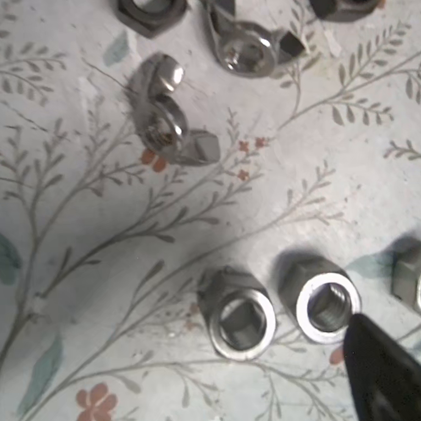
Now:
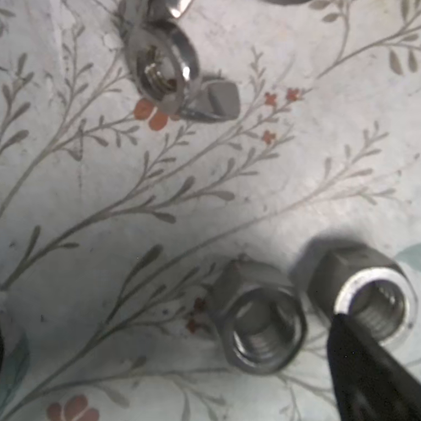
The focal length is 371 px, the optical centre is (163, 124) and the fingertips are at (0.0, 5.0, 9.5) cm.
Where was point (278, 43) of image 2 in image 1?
[248, 104]
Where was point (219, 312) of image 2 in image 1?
[210, 313]
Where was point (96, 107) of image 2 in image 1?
[113, 156]
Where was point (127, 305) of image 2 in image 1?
[138, 309]
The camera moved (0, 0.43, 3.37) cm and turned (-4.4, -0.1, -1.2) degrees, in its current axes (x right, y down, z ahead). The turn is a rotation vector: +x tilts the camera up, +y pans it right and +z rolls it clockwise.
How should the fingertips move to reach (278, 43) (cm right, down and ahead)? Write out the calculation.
Same point in image 1: (248, 104)
Lens distortion: small, but non-square pixels can throw off triangulation
Depth by eye ≈ 10.2 cm
Right of the camera = (x − centre x) × depth / focal length = (278 − 163) × 10.2 / 371 = 3.2 cm
Down from the camera = (y − centre y) × depth / focal length = (43 − 124) × 10.2 / 371 = -2.2 cm
Offset = (right, down, depth) − fingertips = (3.2, -2.2, 10.2) − (0.0, 5.0, 9.5) = (3.2, -7.2, 0.7) cm
Between the fingers? no
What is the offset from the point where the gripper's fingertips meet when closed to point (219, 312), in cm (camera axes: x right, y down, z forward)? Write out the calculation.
Same point in image 1: (210, 313)
Lens distortion: small, but non-square pixels can throw off triangulation
Depth by eye ≈ 9.8 cm
Right of the camera ≈ 1.5 cm
Down from the camera ≈ 4.7 cm
Offset = (right, down, depth) − fingertips = (1.5, 4.7, 9.8) − (0.0, 5.0, 9.5) = (1.5, -0.3, 0.3) cm
Between the fingers? yes
